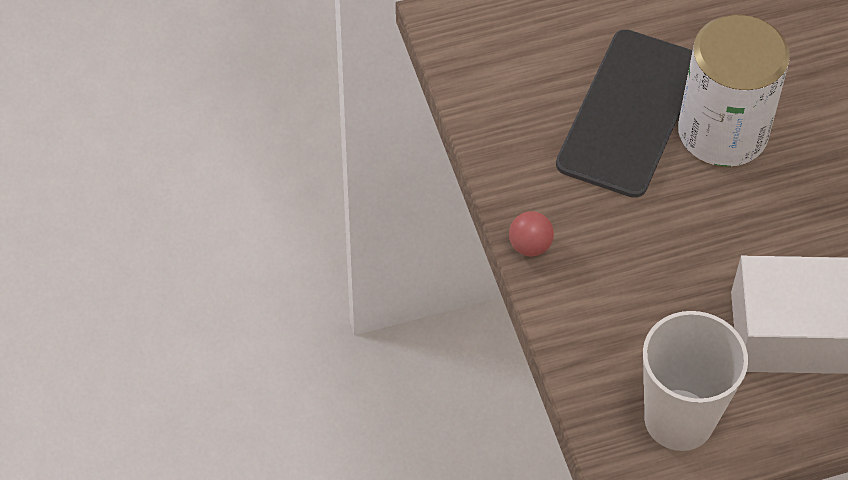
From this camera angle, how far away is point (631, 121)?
1.570 meters

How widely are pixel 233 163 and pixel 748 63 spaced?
1.201m

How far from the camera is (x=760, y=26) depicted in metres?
1.495

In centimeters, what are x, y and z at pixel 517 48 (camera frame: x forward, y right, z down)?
(162.1, 7.9, -16.1)

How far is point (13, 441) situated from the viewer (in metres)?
2.335

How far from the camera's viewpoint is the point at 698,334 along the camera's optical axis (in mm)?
1385

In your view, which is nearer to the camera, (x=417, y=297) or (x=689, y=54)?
(x=689, y=54)

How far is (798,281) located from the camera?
1.433m

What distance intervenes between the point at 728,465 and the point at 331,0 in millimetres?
1449

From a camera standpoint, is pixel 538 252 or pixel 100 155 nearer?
pixel 538 252

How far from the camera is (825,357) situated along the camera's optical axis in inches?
56.34

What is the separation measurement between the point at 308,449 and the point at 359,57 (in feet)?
1.901

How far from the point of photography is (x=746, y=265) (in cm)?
144.0

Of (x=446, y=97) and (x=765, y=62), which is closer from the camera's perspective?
(x=765, y=62)

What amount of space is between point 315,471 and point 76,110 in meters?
0.640

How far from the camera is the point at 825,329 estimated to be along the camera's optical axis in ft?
4.627

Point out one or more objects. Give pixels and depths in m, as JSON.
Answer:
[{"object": "can", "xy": [732, 90], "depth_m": 1.469}, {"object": "ball", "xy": [531, 233], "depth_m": 1.480}]

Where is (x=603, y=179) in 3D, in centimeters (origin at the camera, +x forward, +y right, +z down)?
(153.8, 14.3, -4.8)
